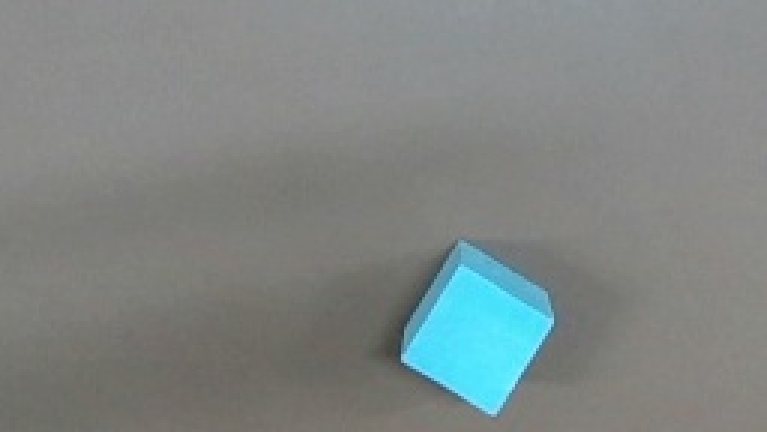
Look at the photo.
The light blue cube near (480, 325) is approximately 0.064 metres in width.
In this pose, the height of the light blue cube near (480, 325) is 0.057 metres.
